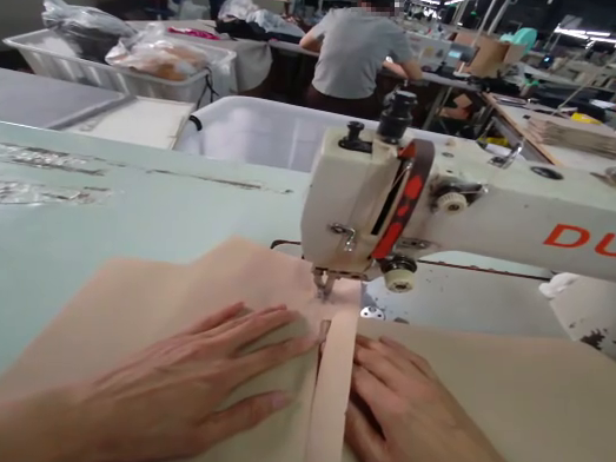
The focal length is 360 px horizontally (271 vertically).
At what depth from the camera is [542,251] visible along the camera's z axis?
22.1 centimetres

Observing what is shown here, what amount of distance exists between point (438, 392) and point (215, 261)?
0.819ft

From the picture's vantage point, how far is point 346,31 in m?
1.45

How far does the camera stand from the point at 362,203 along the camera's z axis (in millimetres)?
217

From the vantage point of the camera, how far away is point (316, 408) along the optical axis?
262mm

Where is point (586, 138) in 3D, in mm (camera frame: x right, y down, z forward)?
(951, -418, 1106)

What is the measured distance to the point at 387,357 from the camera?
0.28 meters

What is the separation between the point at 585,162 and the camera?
1.00m

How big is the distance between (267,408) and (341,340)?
0.08 m

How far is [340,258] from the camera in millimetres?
270

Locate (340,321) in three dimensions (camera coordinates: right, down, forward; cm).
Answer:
(3.1, 10.5, 32.8)

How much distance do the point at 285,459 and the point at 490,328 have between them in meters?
0.24

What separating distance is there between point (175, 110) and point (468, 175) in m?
0.81

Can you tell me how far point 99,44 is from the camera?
133.5cm

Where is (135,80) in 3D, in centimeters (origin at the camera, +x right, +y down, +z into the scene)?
(-60.4, -71.6, 132.7)

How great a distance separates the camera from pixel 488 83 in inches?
71.55
